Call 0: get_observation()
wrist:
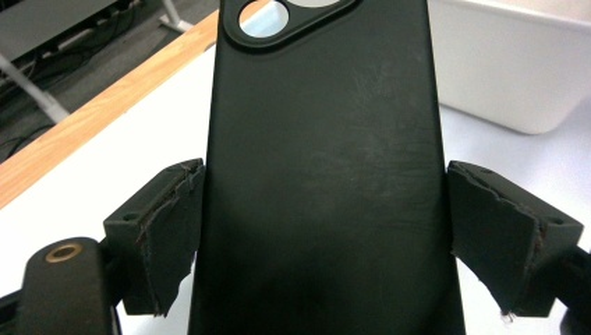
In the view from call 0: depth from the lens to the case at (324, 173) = 8.9 cm
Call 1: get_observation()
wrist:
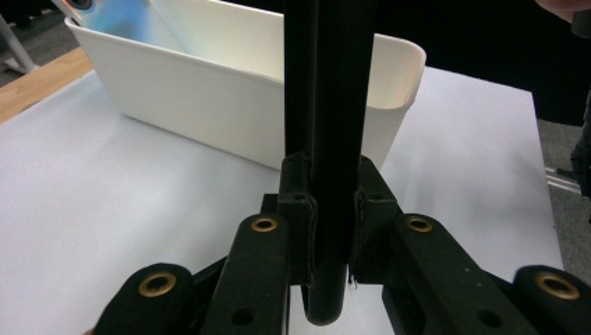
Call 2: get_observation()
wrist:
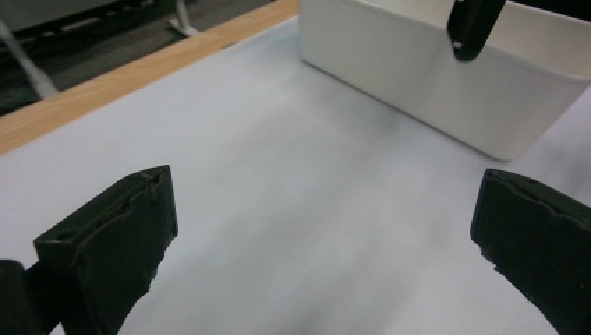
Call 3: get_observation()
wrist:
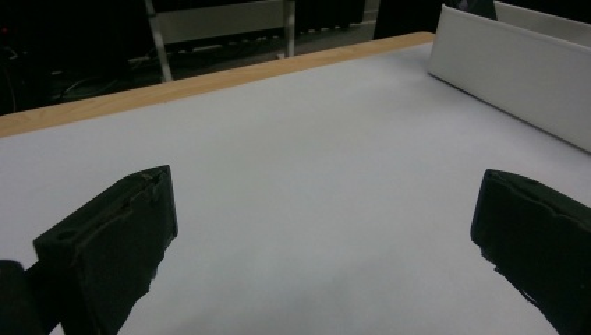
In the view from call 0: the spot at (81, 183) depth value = 27.7 cm
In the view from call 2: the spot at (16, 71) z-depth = 146.6 cm
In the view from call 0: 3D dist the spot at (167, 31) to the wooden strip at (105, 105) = 155.3 cm
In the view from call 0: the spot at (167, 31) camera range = 168.1 cm
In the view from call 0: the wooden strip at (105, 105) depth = 37.3 cm
